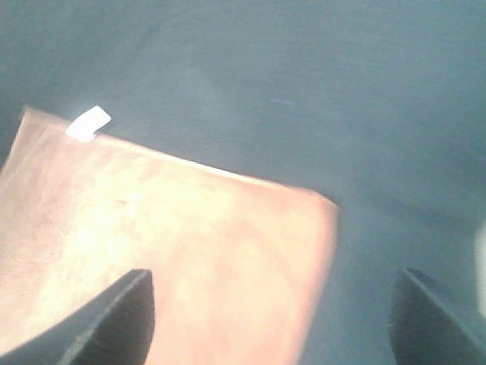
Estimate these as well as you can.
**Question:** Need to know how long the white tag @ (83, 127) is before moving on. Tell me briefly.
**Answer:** 0.038 meters.

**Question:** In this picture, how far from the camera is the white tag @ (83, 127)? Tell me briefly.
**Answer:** About 0.419 meters.

